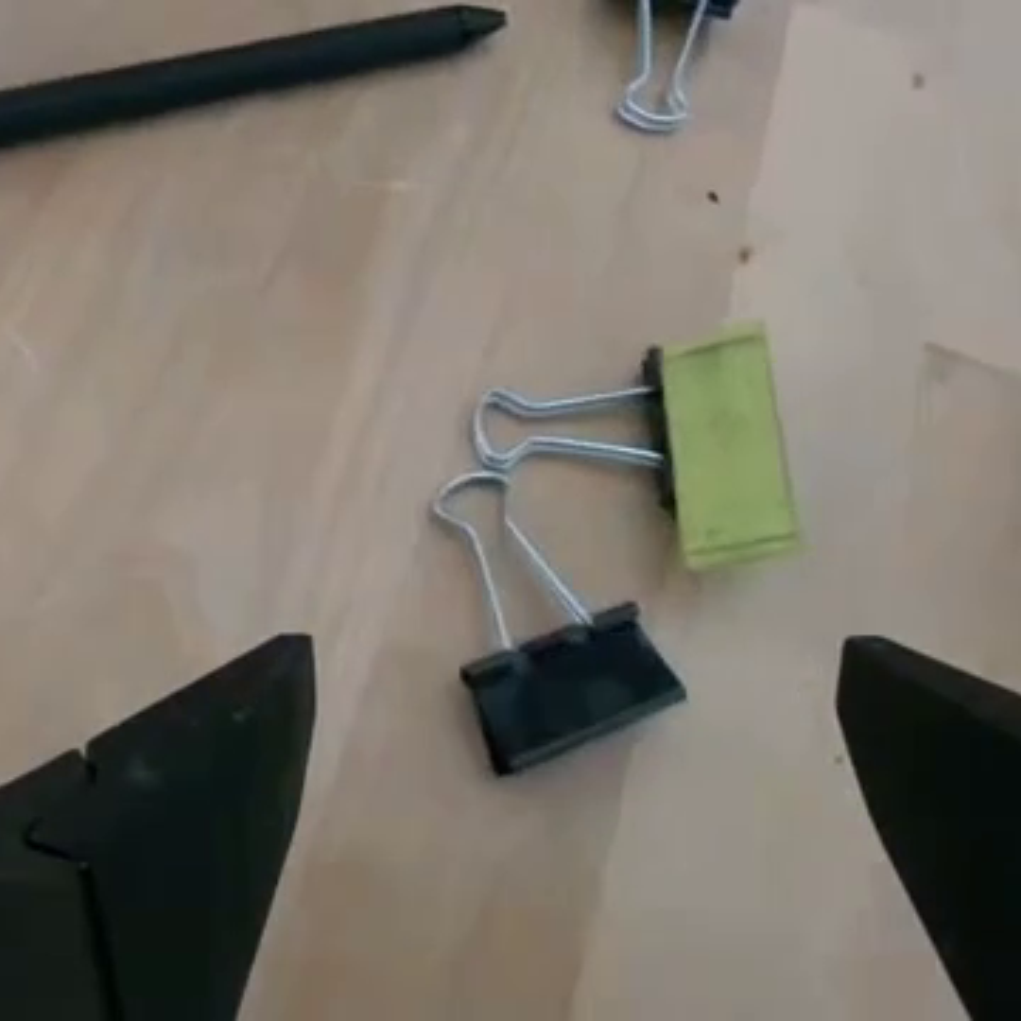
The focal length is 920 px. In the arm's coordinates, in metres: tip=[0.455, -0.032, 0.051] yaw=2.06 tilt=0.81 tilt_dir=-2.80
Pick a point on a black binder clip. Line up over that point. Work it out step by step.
Black binder clip: at (568, 690)
Spot straight below the gripper: (510, 745)
Error right in the image ~ 0.010 m
Error up in the image ~ 0.010 m
Image right, in the arm's axes = (cos(yaw), sin(yaw)) = (cos(2.06), sin(2.06)) = (-0.470, 0.883)
Image up, in the arm's axes = (-sin(yaw), cos(yaw)) = (-0.883, -0.470)
Move = error right * image right + error up * image up = 0.010 * (-0.470, 0.883) + 0.010 * (-0.883, -0.470) = (-0.014, 0.004) m
Target = tip + move = (0.455, -0.032) + (-0.014, 0.004) = (0.441, -0.028) m
Distance to move = sqrt((-0.014)**2 + 0.004**2) = 0.015 m
Lined up before the move (within 0.02 m)? 0.015 < 0.02, so yes
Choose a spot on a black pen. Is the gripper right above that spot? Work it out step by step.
Black pen: at (157, 83)
Spot straight below the gripper: (510, 745)
Error right in the image ~ -0.075 m
Error up in the image ~ 0.134 m
Image right, in the arm's axes = (cos(yaw), sin(yaw)) = (cos(2.06), sin(2.06)) = (-0.470, 0.883)
Image up, in the arm's axes = (-sin(yaw), cos(yaw)) = (-0.883, -0.470)
Move = error right * image right + error up * image up = -0.075 * (-0.470, 0.883) + 0.134 * (-0.883, -0.470) = (-0.083, -0.129) m
Target = tip + move = (0.455, -0.032) + (-0.083, -0.129) = (0.372, -0.161) m
Distance to move = sqrt((-0.083)**2 + (-0.129)**2) = 0.153 m
Lined up (within 0.02 m)? 0.153 >= 0.02, so no
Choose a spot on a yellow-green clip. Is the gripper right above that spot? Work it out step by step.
Yellow-green clip: at (733, 443)
Spot straight below the gripper: (510, 745)
Error right in the image ~ 0.039 m
Error up in the image ~ 0.054 m
Image right, in the arm's axes = (cos(yaw), sin(yaw)) = (cos(2.06), sin(2.06)) = (-0.470, 0.883)
Image up, in the arm's axes = (-sin(yaw), cos(yaw)) = (-0.883, -0.470)
Move = error right * image right + error up * image up = 0.039 * (-0.470, 0.883) + 0.054 * (-0.883, -0.470) = (-0.066, 0.009) m
Target = tip + move = (0.455, -0.032) + (-0.066, 0.009) = (0.389, -0.023) m
Distance to move = sqrt((-0.066)**2 + 0.009**2) = 0.067 m
Lined up (within 0.02 m)? 0.067 >= 0.02, so no
